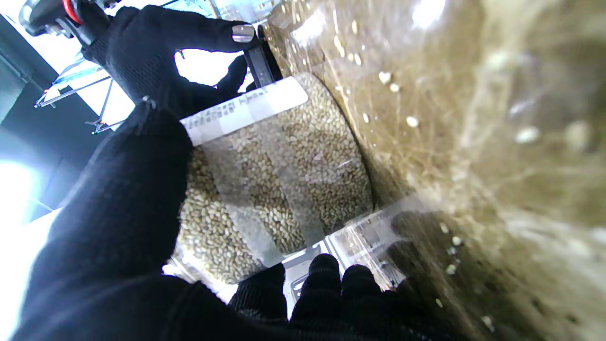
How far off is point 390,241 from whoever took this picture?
0.117 m

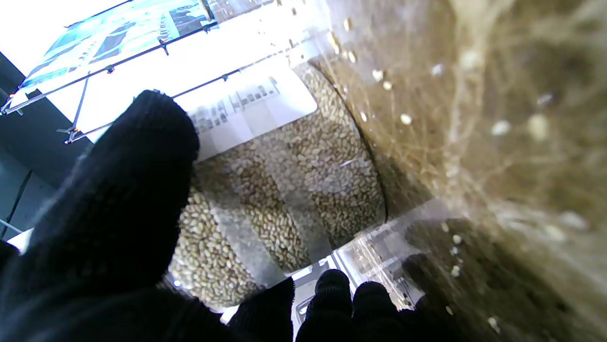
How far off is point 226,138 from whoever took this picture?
0.096 m

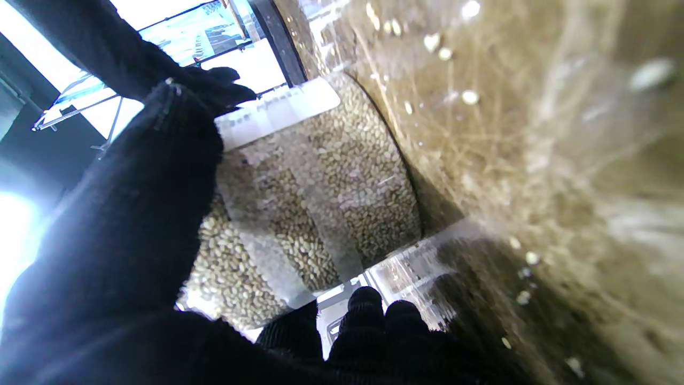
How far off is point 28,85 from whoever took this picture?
3.034 m

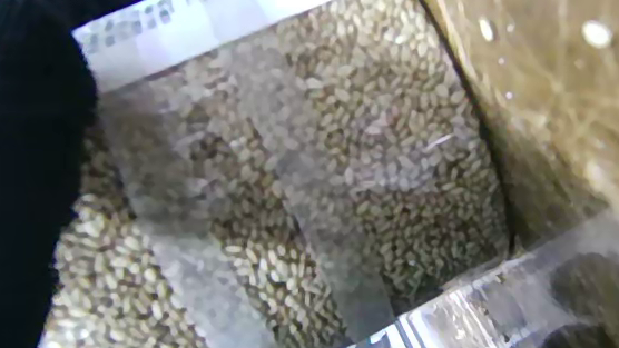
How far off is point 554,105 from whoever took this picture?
0.073 m

